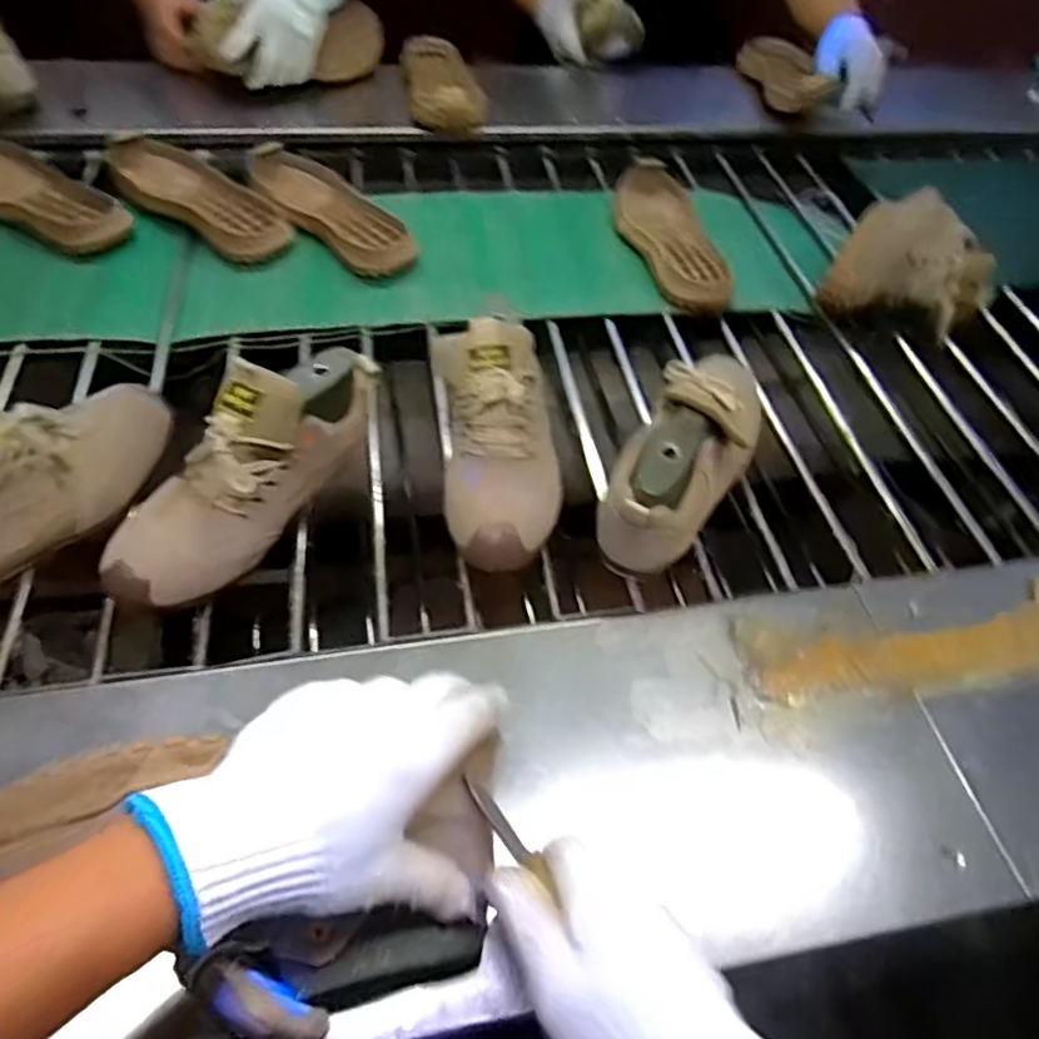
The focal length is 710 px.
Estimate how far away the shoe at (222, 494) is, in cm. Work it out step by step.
Edges: (336, 348), (161, 609)
Actual span parallel to the image plane ≈ 25.1 cm
Span in the image = sqrt((336 - 161)^2 + (609 - 348)^2) = 314 px
Distance from the camera = focal length * actual span / span in the image = 710 * 25.1 / 314 = 56.8 cm
